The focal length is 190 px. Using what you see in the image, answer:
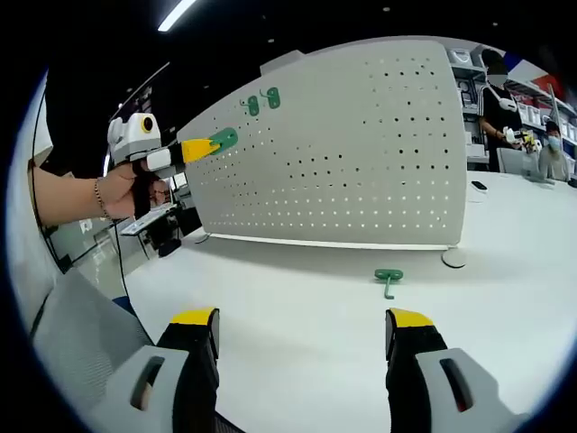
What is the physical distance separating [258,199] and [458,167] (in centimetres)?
41.1

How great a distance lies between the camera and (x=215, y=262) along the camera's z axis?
428 mm

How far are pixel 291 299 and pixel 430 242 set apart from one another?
0.869 feet

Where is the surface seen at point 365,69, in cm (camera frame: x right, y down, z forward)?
(10.5, -24.3, 21.7)

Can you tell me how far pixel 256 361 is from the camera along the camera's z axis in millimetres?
178

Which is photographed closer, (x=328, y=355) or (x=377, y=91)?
(x=328, y=355)

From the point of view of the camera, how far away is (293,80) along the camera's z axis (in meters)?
0.275

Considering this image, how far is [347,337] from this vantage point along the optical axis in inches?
7.46

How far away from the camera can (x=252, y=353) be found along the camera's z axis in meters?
0.190

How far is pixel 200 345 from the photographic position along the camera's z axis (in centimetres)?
6.4

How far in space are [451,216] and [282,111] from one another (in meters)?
0.358

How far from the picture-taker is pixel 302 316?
238mm

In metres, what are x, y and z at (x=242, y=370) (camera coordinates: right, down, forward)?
(-0.066, 0.172, 0.165)

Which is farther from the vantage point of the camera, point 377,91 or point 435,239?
point 435,239

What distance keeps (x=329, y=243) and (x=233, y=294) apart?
219mm

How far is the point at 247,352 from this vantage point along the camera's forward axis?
0.191 meters

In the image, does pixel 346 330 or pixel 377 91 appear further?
pixel 377 91

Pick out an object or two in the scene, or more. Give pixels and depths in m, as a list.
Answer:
- green hook (224, 138): 0.207 m
- white table (315, 316): 0.234 m
- white pegboard (361, 153): 0.288 m
